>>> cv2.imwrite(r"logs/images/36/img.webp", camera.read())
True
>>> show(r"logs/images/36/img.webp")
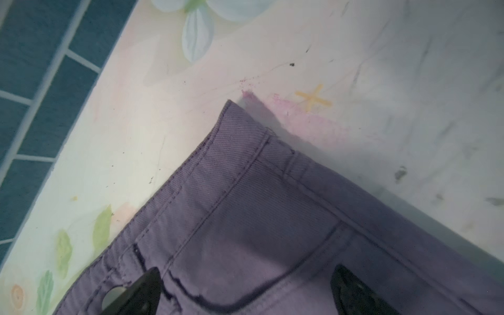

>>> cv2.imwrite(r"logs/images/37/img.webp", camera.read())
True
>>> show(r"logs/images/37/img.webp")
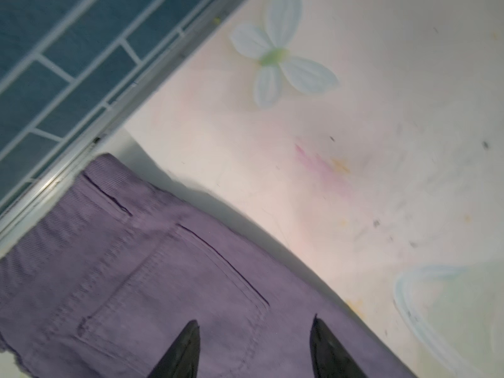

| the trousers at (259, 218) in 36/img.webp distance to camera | 11.4 cm |
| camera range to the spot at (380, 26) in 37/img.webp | 22.8 cm |
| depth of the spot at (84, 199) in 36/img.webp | 16.4 cm |
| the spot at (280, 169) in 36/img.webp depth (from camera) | 11.3 cm |
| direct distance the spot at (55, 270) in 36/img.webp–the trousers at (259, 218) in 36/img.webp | 20.9 cm |
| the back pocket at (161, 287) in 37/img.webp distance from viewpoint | 20.1 cm |
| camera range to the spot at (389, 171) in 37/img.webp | 21.6 cm |
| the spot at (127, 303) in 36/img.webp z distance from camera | 6.8 cm |
